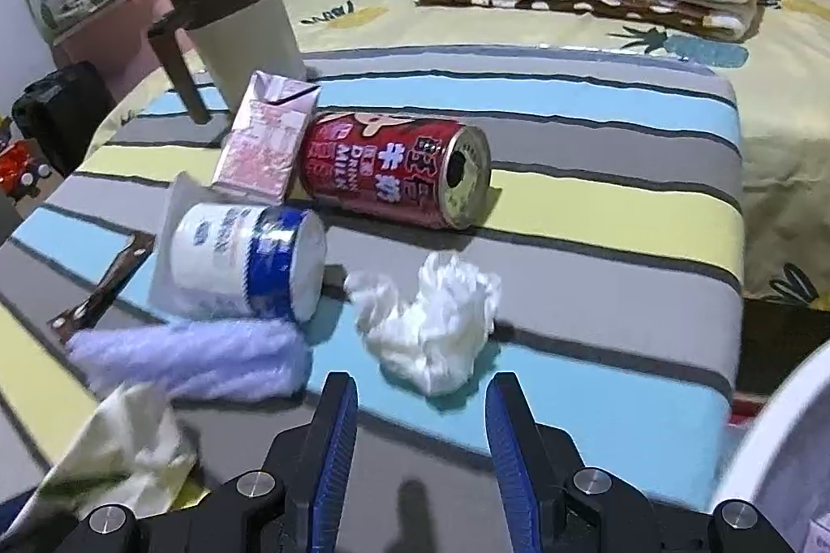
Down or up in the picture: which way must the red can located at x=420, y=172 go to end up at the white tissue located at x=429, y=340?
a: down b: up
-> a
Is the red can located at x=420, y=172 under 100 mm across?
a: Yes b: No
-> a
